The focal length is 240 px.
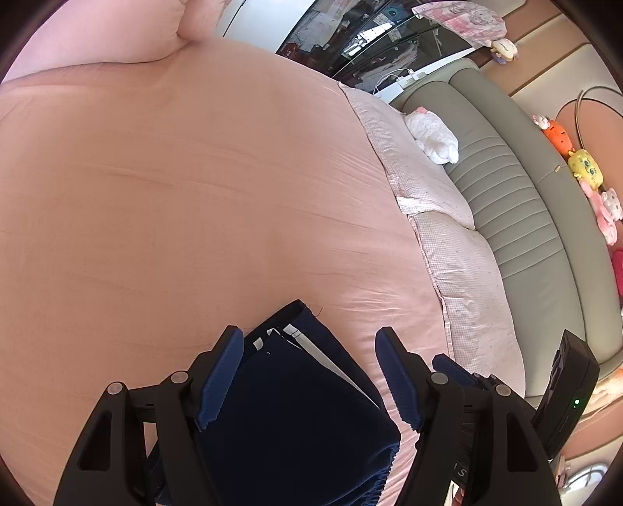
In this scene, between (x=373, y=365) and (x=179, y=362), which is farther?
(x=373, y=365)

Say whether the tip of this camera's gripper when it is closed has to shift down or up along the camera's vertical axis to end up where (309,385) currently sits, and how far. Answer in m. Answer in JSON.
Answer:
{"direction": "down", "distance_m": 0.085}

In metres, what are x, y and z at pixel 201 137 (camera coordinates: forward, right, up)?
(0.310, -0.168, 0.198)

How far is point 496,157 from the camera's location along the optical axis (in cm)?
62.4

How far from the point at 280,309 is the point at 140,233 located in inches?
6.97

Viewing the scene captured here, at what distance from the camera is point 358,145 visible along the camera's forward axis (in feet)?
1.951

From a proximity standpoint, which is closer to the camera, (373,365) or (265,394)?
(265,394)

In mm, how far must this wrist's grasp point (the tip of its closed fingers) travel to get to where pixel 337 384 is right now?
132

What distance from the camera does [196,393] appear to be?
0.066m

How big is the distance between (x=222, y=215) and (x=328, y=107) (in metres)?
0.558

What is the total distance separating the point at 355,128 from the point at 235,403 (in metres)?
0.747

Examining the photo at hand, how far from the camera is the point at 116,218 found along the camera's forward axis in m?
0.199

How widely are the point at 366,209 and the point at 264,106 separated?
318 mm

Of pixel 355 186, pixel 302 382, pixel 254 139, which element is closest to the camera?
pixel 302 382

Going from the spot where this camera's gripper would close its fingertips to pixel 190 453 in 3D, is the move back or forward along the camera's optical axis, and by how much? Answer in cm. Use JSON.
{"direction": "back", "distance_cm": 8.9}

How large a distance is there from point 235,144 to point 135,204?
0.634ft

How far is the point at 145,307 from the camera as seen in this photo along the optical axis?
18.9 cm

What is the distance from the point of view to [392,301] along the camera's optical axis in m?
0.385

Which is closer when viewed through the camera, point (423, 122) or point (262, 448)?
point (262, 448)

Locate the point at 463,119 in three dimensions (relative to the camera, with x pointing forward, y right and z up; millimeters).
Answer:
(718, 657, 613)

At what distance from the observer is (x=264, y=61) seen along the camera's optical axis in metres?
0.580

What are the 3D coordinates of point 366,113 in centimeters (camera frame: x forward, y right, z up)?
(71.4, 20.6, 53.9)

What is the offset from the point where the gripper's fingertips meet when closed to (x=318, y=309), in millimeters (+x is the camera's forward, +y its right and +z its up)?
(168, 12, -22)

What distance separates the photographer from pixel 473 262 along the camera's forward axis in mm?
561

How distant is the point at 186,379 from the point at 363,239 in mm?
375

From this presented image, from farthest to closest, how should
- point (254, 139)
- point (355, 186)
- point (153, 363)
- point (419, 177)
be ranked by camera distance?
point (419, 177)
point (355, 186)
point (254, 139)
point (153, 363)

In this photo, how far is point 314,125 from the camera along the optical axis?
509 millimetres
